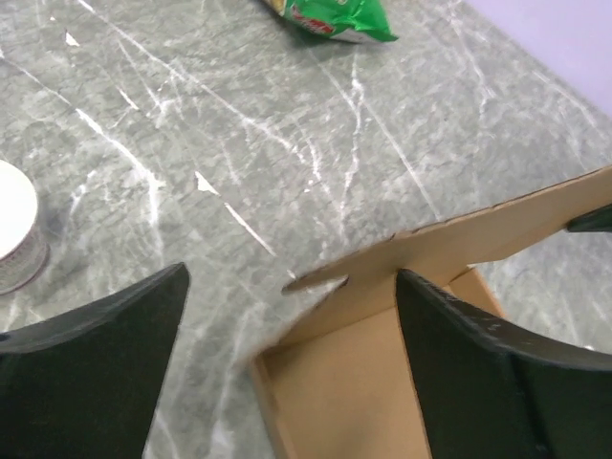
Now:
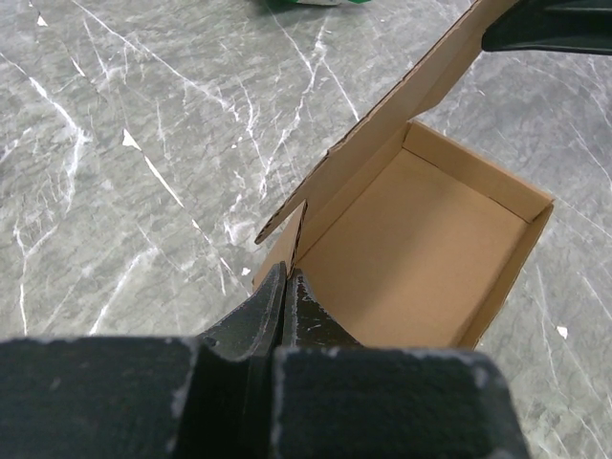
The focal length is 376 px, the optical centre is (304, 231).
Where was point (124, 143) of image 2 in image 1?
[200, 188]
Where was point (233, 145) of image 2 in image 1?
[306, 189]
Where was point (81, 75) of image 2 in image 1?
[133, 107]
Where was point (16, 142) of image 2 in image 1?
[83, 187]
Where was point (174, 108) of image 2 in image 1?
[240, 148]
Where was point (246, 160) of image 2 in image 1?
[321, 205]
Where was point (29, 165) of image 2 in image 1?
[105, 215]
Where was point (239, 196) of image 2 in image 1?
[324, 243]
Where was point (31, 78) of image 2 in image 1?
[78, 110]
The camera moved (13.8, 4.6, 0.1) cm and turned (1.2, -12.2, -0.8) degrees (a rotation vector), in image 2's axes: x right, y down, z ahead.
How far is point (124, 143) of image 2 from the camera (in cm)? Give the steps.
In image 1: (200, 188)
Lens distortion: small
With the camera's turn undone = (200, 188) rotated by (-1.2, 12.2, 0.8) degrees = (283, 196)
Disparity in x = 283 - 124 = 159 px
Pixels from centre = 283 - 304 = -21 px
Depth = (focal length · move right - pixels from centre · move ahead) / disparity = (376 · 13.8 - (-21) · 0.1) / 159 = (5188.8 - (-2.1)) / 159 = 5190.9 / 159 = 32.6 cm
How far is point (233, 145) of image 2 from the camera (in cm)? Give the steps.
In image 1: (306, 189)
Lens distortion: small
With the camera's turn undone = (306, 189) rotated by (-1.2, 12.2, 0.8) degrees = (388, 197)
Disparity in x = 388 - 233 = 155 px
Pixels from centre = 388 - 304 = 84 px
Depth = (focal length · move right - pixels from centre · move ahead) / disparity = (376 · 13.8 - 84 · 0.1) / 155 = (5188.8 - 8.4) / 155 = 5180.4 / 155 = 33.4 cm
